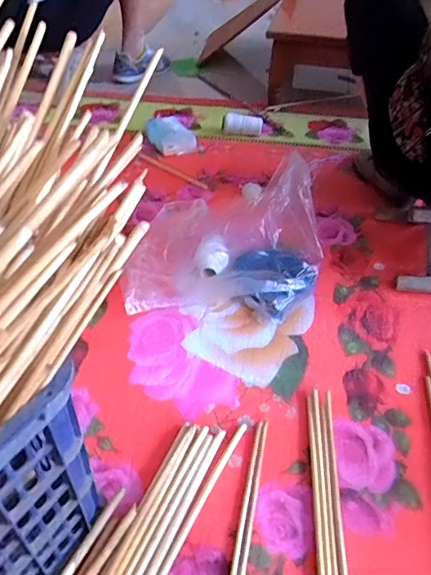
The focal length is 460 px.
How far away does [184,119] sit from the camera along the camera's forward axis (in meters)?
1.40

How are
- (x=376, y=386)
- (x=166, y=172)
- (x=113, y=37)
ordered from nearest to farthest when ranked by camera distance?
1. (x=376, y=386)
2. (x=166, y=172)
3. (x=113, y=37)

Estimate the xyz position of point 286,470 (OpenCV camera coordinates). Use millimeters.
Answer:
(94, 240, 606)

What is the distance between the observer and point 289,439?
0.64m

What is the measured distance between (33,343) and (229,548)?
14.25 inches

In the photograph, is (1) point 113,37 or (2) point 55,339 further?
(1) point 113,37

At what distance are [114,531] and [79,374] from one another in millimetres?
252

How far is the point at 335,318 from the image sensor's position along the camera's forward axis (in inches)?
31.90

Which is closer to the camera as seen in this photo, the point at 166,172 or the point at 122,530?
the point at 122,530

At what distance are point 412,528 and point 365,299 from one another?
0.39 meters

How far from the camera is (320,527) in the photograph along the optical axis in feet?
1.84

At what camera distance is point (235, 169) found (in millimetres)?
1218

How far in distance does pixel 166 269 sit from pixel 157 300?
0.284 ft

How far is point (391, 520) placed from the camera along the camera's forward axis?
22.38 inches

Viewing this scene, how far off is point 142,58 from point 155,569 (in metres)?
1.54

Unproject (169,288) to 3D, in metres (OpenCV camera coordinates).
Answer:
(-0.081, 0.002, 0.811)

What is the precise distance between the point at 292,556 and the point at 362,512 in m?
0.11

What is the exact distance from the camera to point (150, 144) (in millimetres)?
1235

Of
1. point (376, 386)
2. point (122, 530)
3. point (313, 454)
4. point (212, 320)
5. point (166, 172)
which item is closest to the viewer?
point (122, 530)

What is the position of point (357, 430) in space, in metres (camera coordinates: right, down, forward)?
(0.201, 0.201, 0.652)

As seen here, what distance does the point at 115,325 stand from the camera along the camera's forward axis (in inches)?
30.78

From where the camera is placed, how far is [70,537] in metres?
0.51

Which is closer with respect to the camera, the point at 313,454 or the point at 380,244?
the point at 313,454
